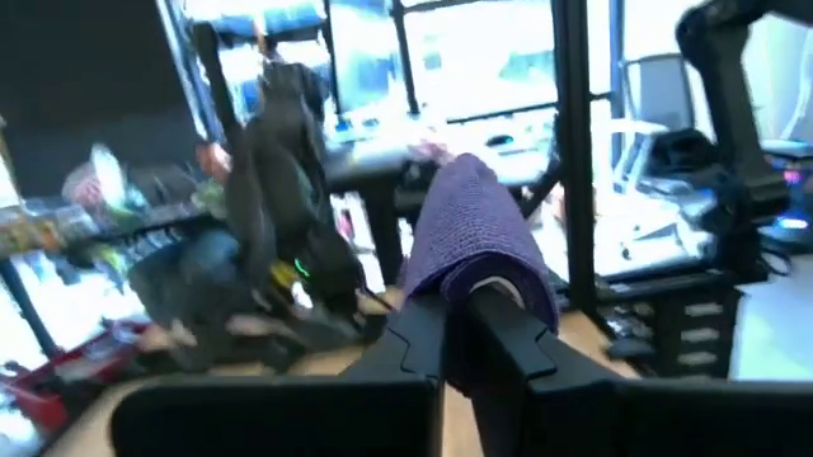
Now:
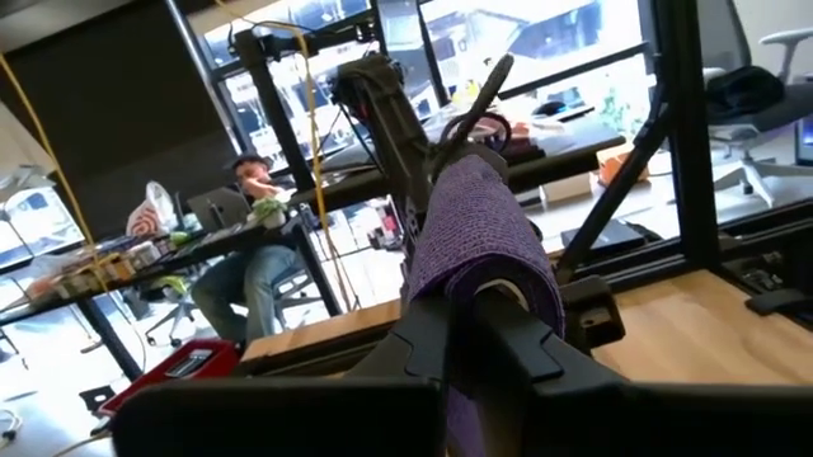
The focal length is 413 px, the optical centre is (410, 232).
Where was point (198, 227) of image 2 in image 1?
[141, 201]
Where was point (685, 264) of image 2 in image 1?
[566, 306]
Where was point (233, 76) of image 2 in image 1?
hidden
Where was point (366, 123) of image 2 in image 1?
moved
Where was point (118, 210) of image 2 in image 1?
[57, 170]
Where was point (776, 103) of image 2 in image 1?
[707, 167]
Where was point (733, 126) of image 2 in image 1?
[671, 181]
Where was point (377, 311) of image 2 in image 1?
hidden
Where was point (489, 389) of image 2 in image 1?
on the gripper
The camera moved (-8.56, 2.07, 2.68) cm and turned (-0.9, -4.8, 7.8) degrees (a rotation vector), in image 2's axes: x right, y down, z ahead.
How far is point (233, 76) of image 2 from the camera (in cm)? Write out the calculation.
Match in image 1: hidden, so can't triangulate
Depth ~ 311.6 cm
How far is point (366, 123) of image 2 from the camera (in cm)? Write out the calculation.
Match in image 1: it moved, so can't triangulate
Depth ~ 52.4 cm
